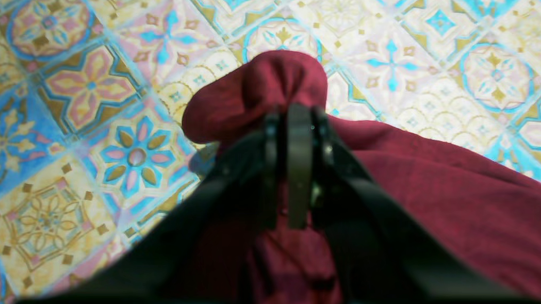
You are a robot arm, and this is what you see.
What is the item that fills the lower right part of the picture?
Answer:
It is a piece of dark red fabric.
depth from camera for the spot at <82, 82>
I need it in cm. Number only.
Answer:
30.0
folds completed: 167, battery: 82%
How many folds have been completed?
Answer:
167 folds have been completed.
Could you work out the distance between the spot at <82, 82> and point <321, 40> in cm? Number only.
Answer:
24.8
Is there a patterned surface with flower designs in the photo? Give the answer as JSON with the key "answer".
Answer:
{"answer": "yes"}
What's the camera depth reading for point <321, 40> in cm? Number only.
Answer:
31.4
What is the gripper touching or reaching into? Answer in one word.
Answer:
Cloth
